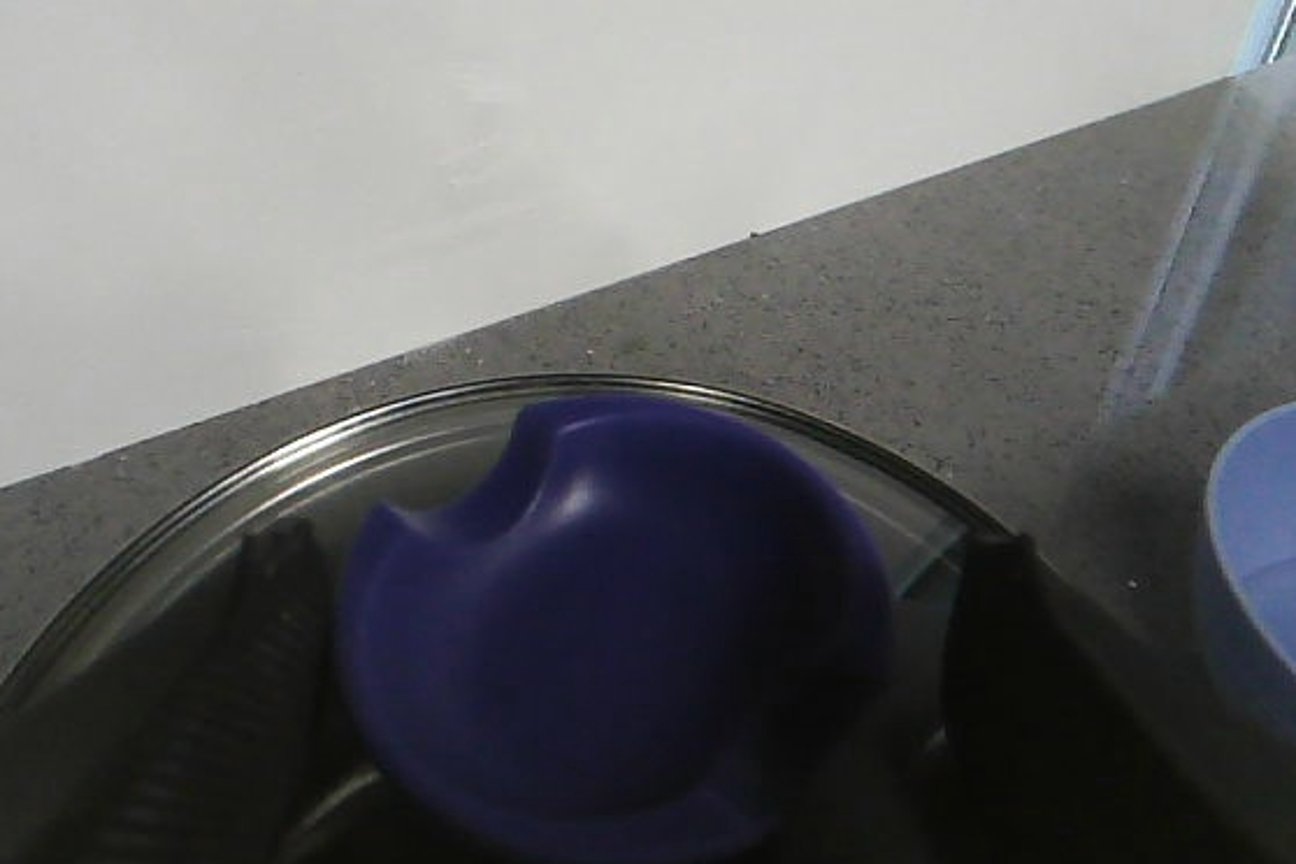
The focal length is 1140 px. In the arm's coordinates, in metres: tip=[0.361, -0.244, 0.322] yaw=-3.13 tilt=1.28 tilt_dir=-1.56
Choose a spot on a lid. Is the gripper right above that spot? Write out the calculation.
Lid: at (416, 440)
Spot straight below the gripper: (641, 669)
Error right in the image ≈ -0.038 m
Error up in the image ≈ 0.074 m
Image right, in the arm's axes = (cos(yaw), sin(yaw)) = (cos(-3.13), sin(-3.13)) = (-1.000, -0.012)
Image up, in the arm's axes = (-sin(yaw), cos(yaw)) = (0.012, -1.000)
Move = error right × image right + error up × image up = -0.038 × (-1.000, -0.012) + 0.074 × (0.012, -1.000) = (0.039, -0.074) m
New position = tip + move = (0.361, -0.244) + (0.039, -0.074) = (0.400, -0.318) m
Length of the move = √(0.039² + (-0.074)²) = 0.084 m
Lined up (within 0.02 m)? 0.084 ≥ 0.02, so no
